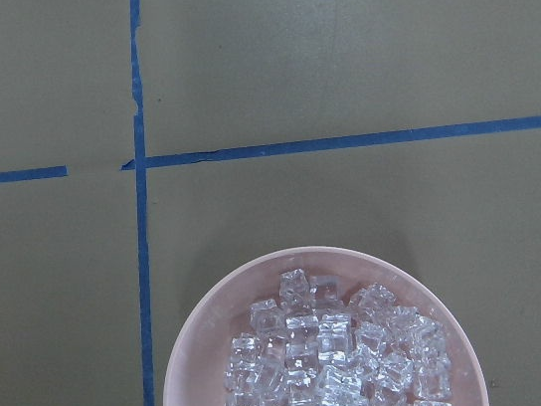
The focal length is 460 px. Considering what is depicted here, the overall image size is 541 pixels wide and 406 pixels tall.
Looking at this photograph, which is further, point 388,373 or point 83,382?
point 83,382

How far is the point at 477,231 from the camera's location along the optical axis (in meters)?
0.385

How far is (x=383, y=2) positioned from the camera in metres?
0.410

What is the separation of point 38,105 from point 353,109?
299mm

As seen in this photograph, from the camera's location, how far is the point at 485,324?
1.240ft

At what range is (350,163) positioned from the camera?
401mm

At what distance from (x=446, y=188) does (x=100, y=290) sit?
31.5 centimetres

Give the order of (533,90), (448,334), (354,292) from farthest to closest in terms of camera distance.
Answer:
(533,90) > (354,292) > (448,334)

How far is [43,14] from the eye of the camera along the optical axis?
44.4 centimetres

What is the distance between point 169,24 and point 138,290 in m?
0.249

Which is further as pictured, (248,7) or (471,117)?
(248,7)

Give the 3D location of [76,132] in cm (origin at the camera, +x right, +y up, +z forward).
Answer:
(-18.4, 6.6, 42.9)

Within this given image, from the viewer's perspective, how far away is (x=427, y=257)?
0.387 metres

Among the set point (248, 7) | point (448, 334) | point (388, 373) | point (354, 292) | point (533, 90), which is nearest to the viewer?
point (448, 334)

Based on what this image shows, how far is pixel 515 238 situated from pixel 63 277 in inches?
15.50

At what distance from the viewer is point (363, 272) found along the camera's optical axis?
0.319 m

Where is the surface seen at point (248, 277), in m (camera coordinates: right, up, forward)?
(-0.015, -0.051, 0.317)

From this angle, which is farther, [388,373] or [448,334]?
[388,373]

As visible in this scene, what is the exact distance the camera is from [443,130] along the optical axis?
395 millimetres

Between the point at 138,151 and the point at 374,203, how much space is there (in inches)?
8.55

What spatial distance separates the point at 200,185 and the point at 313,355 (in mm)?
174

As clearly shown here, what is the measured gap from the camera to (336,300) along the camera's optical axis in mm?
359

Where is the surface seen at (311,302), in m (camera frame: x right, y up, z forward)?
(0.032, -0.076, 0.356)
